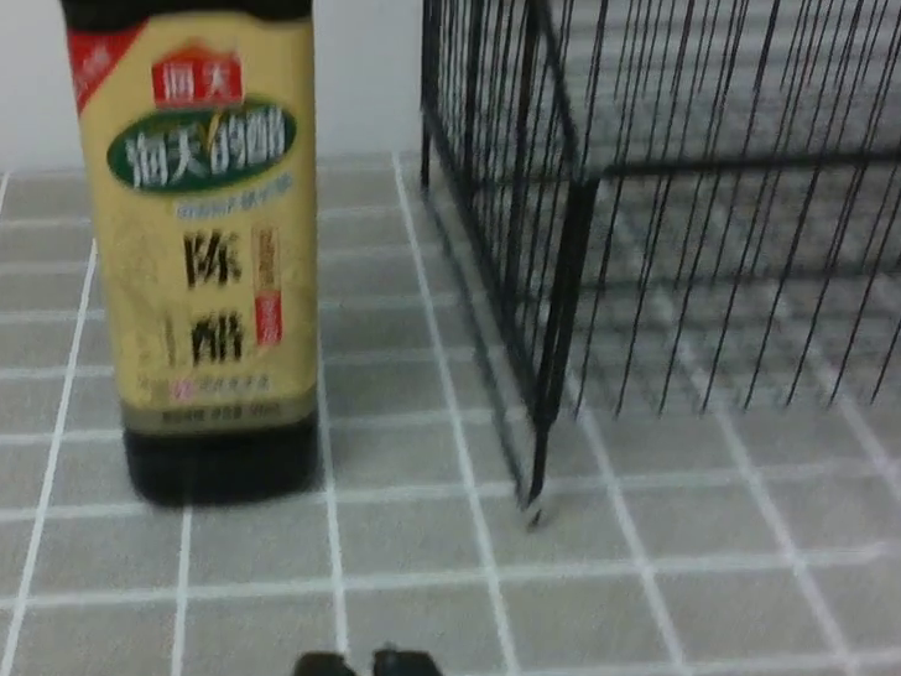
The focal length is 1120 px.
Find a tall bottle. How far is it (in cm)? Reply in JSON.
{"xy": [188, 62], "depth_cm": 27.7}
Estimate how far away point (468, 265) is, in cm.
49.6
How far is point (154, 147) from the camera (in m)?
0.30
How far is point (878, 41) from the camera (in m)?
0.57
